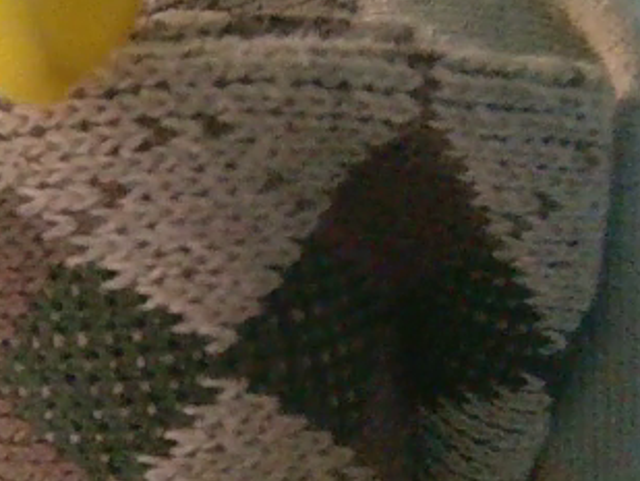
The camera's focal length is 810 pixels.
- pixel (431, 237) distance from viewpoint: 6 centimeters.
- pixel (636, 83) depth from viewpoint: 8 centimeters.
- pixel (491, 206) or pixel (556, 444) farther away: Pixel (556, 444).
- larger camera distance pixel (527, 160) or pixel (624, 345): Pixel (624, 345).
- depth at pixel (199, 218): 5 centimeters.
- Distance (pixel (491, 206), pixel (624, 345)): 3 centimeters.
